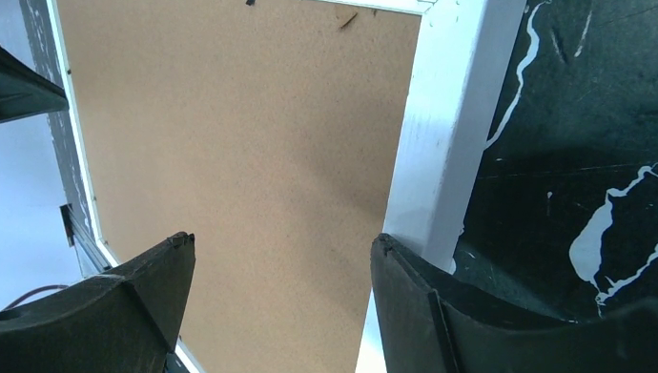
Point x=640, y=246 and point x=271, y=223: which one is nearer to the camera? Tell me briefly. Going with point x=640, y=246.
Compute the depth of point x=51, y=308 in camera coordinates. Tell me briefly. It's roughly 2.9 inches from the lens.
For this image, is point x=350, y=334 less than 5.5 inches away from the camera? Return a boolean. false
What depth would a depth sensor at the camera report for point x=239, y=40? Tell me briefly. It's roughly 7.6 inches from the lens.
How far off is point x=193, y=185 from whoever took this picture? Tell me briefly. About 10.8 inches.
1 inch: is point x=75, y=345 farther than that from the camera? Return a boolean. true
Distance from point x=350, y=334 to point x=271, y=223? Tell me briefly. They're about 2.7 inches apart.
